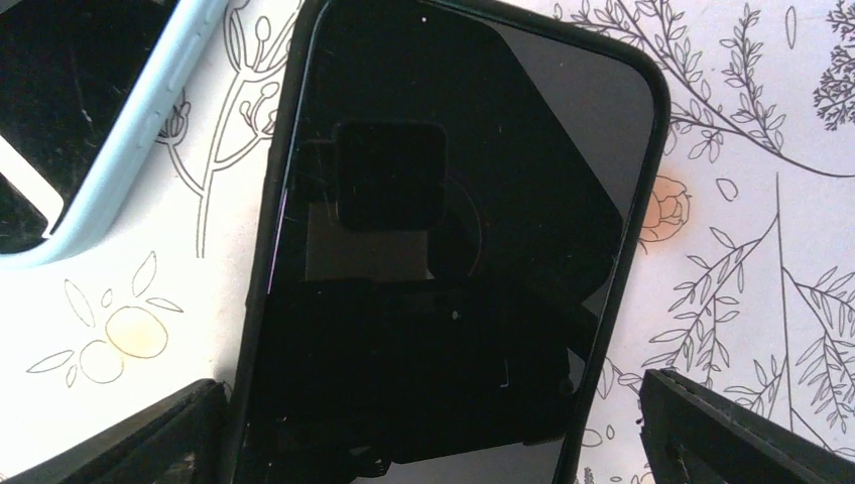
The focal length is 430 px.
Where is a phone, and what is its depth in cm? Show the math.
Pixel: (473, 120)
Edge pixels: (260, 225), (625, 282)
Span in pixels = √((625 − 260)² + (282 − 225)²) = 369 px
True span ≈ 8.5 cm
Distance from the camera = focal length × true span / span in pixels = 430 × 8.5 / 369 = 9.9 cm
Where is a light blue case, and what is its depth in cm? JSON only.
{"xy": [81, 229], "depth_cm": 8.0}
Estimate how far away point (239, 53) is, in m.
0.086
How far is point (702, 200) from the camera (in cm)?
10.4
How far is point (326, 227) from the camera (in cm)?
9.3
